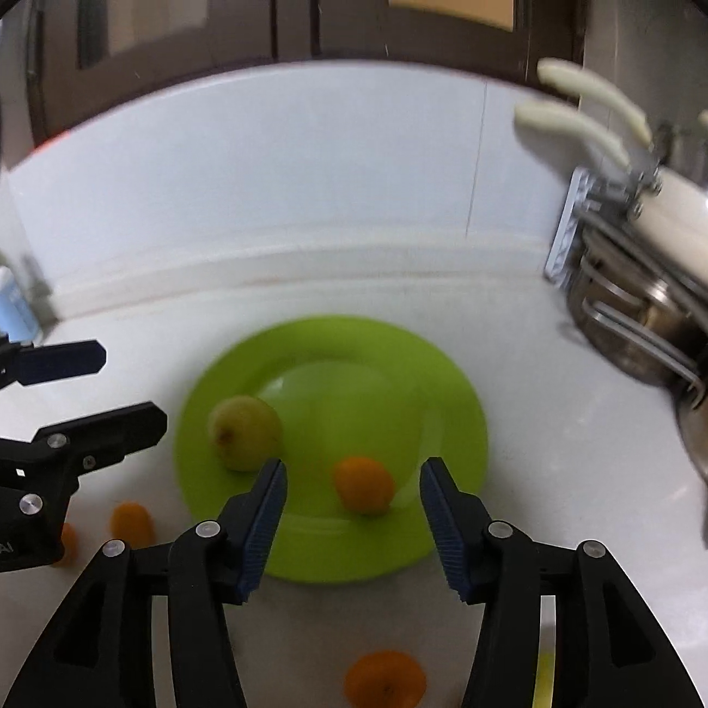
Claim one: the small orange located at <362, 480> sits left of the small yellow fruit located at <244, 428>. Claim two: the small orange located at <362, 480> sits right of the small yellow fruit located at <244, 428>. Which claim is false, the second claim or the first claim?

the first claim

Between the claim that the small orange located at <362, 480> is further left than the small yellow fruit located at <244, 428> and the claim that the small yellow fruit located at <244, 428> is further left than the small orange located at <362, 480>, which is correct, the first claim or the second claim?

the second claim

